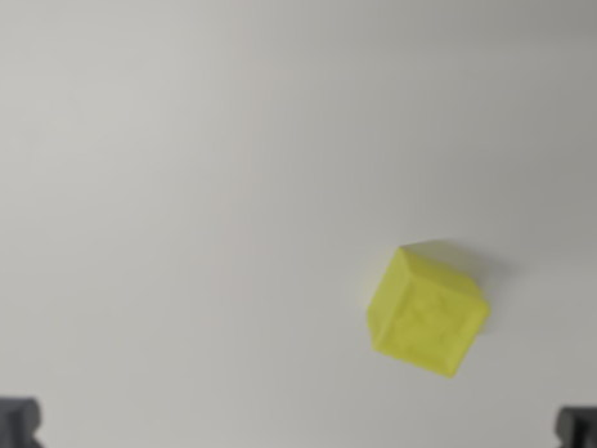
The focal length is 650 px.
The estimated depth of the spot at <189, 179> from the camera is 43 cm.
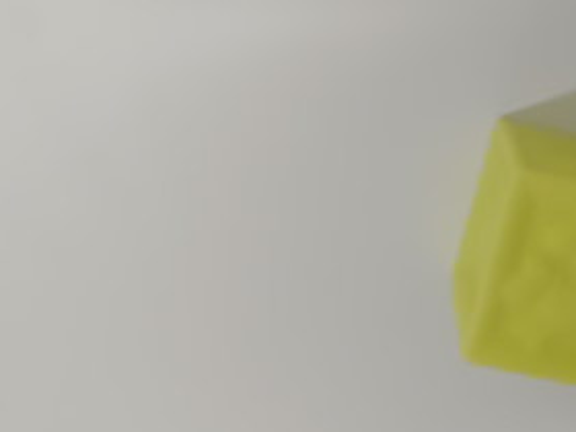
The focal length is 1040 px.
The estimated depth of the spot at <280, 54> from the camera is 30 cm.
